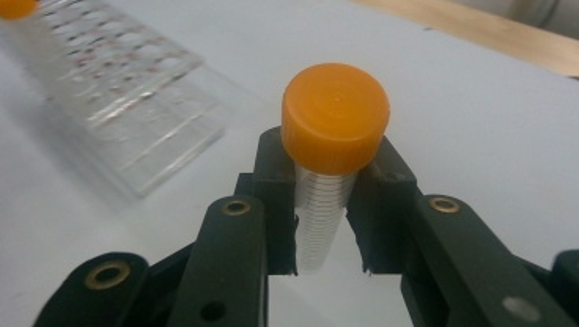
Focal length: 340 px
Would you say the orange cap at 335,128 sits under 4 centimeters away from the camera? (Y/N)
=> N
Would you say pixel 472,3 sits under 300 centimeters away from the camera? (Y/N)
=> Y
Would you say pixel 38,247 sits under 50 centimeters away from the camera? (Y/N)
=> Y
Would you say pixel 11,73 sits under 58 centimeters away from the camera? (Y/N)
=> Y
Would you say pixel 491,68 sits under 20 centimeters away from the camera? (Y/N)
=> N
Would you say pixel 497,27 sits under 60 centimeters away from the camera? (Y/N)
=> Y
